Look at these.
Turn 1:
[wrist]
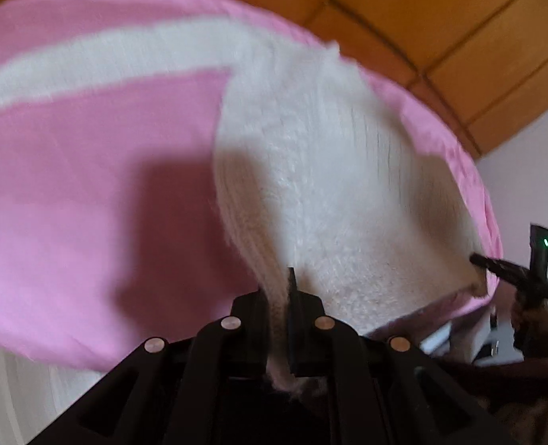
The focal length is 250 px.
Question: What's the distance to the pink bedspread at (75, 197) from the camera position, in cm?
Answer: 12.7

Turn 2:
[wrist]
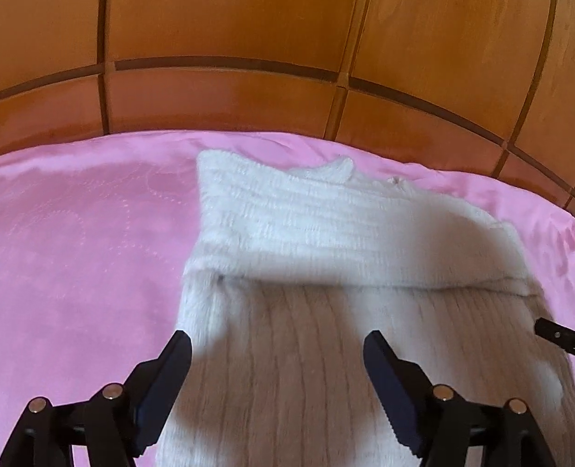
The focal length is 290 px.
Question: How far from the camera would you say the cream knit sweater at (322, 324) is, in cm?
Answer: 20.7

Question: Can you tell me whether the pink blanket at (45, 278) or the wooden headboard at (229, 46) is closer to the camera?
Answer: pink blanket

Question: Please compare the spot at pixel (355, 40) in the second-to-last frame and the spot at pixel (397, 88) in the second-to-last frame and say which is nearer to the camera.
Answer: spot at pixel (355, 40) in the second-to-last frame

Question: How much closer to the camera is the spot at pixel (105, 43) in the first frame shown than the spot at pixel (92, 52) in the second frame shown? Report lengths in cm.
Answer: 14.7

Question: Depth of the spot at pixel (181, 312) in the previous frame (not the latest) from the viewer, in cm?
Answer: 13.7

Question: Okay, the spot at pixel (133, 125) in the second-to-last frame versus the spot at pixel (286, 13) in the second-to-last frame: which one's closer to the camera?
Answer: spot at pixel (133, 125) in the second-to-last frame

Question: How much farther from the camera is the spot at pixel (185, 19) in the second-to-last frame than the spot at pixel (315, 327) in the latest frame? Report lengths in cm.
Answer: 4.4

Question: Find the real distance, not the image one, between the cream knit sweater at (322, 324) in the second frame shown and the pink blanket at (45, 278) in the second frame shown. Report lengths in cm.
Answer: 25.8

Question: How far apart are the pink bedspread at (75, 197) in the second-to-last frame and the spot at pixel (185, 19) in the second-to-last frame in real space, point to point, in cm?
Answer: 30.6

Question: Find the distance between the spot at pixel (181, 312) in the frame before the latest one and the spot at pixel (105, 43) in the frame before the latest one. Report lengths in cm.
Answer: 28.5

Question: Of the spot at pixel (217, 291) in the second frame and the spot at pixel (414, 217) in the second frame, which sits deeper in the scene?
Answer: spot at pixel (414, 217) in the second frame

